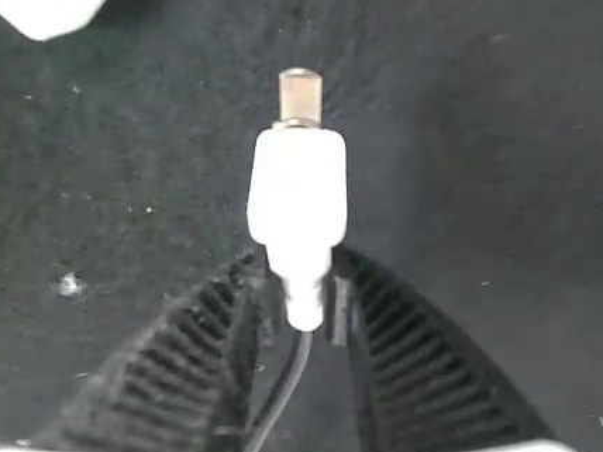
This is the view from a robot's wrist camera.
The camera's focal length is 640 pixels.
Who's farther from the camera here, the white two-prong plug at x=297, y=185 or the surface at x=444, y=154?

the surface at x=444, y=154

